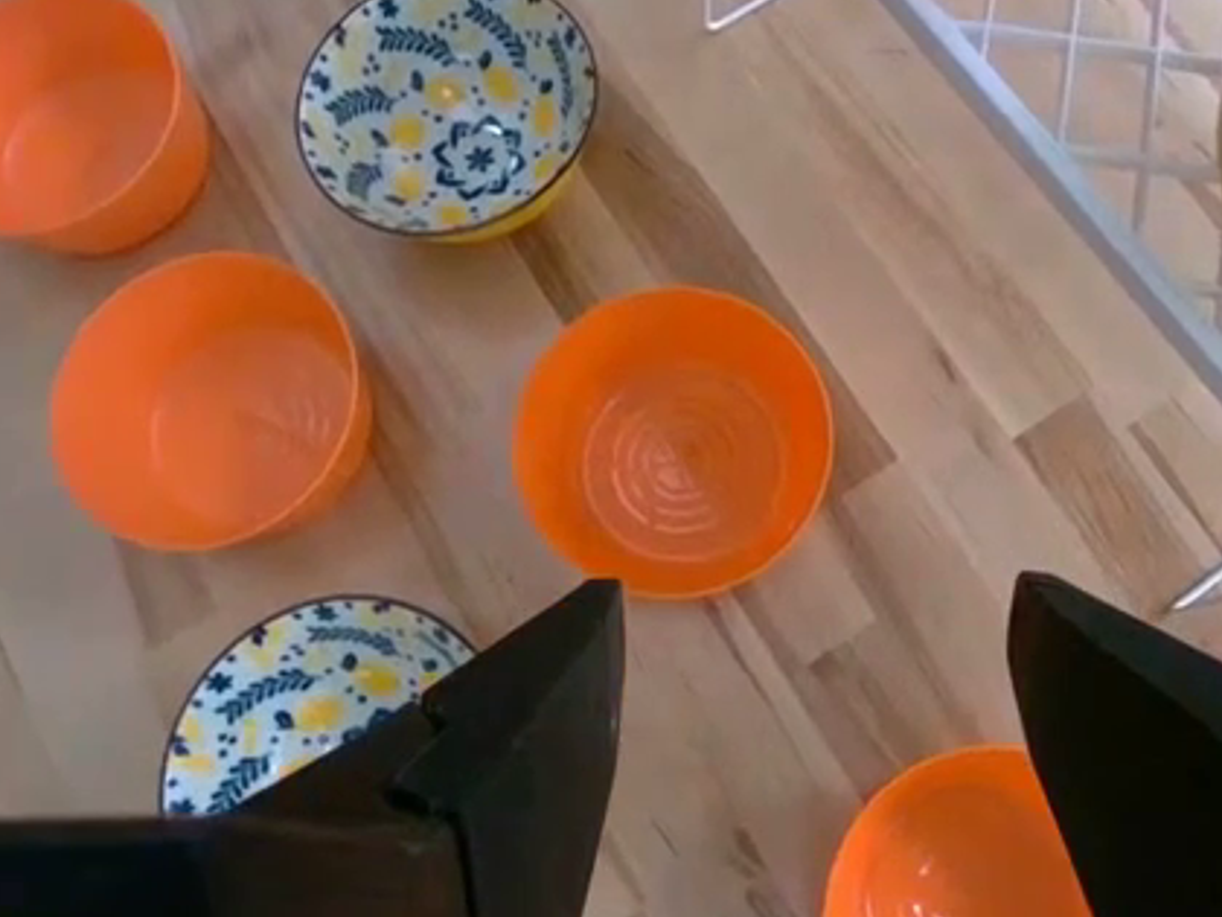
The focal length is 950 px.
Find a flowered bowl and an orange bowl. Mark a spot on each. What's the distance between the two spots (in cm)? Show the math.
Flowered bowl: pixel (350, 656), depth ≈ 36.1 cm
Orange bowl: pixel (673, 426), depth ≈ 39.9 cm
Gap across the image ≈ 15.1 cm
Depth gap = 39.9 − 36.1 = 3.8 cm
Distance = √(gap across the image² + depth gap²) = √(15.1² + 3.8²) = 15.6 cm
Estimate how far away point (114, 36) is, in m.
0.43
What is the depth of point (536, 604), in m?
0.39
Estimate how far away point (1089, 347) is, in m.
0.41
